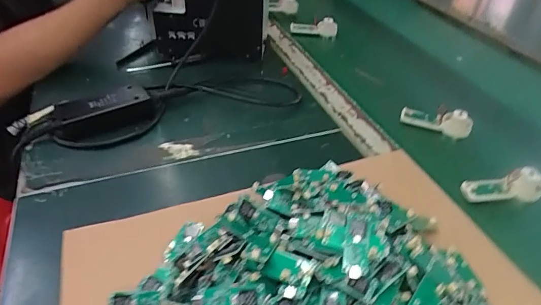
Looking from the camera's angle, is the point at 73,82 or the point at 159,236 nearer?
the point at 159,236

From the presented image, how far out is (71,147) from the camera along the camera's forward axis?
1.549 feet

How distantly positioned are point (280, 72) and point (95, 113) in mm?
285

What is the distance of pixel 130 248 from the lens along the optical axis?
432 millimetres

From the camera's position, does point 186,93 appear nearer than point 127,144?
No

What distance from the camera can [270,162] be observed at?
1.634 ft

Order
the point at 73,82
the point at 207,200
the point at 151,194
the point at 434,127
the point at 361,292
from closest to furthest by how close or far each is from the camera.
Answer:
the point at 361,292, the point at 207,200, the point at 151,194, the point at 434,127, the point at 73,82

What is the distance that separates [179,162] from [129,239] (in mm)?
102

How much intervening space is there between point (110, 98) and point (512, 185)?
0.498 meters

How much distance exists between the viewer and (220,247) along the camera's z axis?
12.57 inches

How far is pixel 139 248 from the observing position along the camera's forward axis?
17.10 inches

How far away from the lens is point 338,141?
0.509m

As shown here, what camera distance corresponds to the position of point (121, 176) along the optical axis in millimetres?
446

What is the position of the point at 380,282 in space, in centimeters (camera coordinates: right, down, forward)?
(8.5, 10.0, 29.8)

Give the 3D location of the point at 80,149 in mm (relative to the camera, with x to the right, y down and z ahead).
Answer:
(-229, -3, 468)

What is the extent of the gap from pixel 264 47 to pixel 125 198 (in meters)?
0.327

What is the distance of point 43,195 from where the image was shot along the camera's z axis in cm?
42.1

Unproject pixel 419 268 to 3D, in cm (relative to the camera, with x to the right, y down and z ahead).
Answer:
(12.1, 9.5, 31.7)

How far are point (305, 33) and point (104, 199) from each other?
50.6 cm

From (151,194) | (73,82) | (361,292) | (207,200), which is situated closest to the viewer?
(361,292)

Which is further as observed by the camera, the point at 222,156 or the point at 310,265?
the point at 222,156

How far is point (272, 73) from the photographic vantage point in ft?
1.983

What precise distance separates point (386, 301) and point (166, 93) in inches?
15.36
